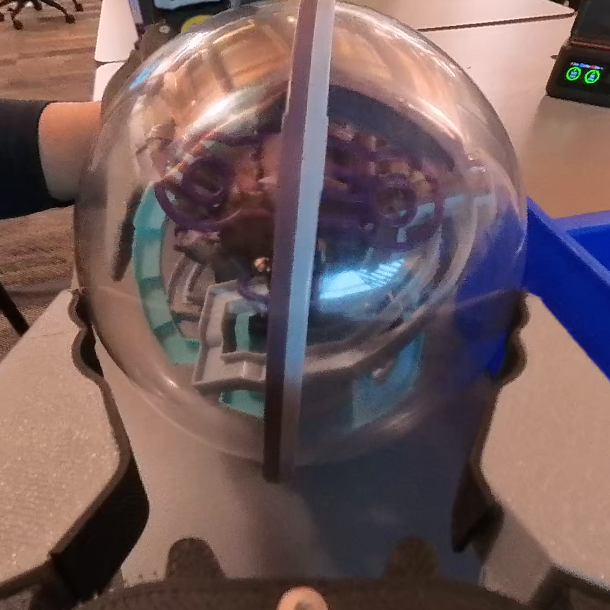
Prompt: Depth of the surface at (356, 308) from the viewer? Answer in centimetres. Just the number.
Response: 10

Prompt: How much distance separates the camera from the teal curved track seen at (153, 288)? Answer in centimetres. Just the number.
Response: 11

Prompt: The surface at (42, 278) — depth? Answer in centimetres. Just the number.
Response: 141

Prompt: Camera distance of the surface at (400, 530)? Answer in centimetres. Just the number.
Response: 18

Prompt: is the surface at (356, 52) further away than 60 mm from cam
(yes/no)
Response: yes

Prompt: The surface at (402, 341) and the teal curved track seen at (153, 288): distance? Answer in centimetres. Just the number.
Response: 6

